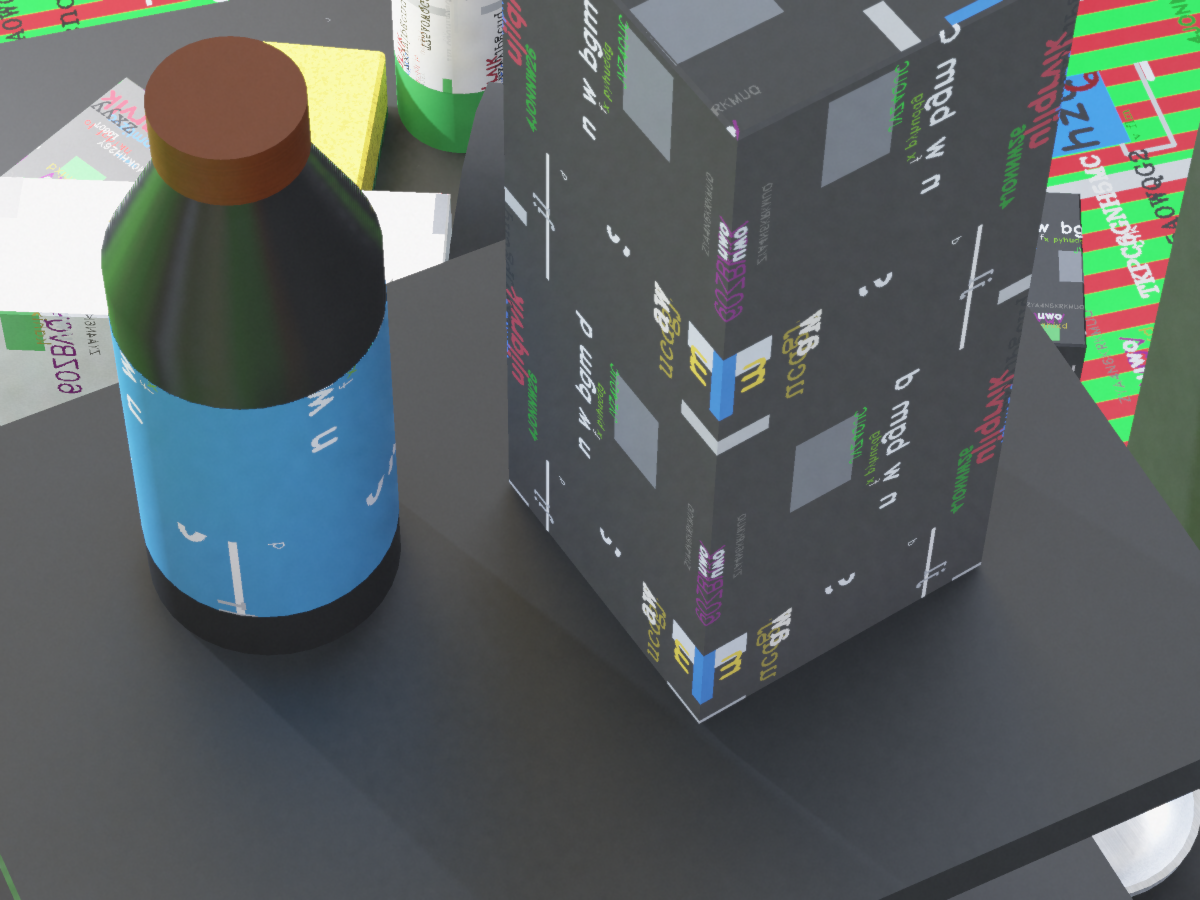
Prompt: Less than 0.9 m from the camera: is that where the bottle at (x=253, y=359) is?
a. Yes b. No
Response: a. Yes

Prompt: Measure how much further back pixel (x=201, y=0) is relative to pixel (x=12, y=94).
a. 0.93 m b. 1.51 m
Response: a. 0.93 m

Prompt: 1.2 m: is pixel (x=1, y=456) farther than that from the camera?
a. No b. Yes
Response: a. No

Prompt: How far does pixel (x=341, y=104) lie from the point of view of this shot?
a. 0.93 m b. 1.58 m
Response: b. 1.58 m

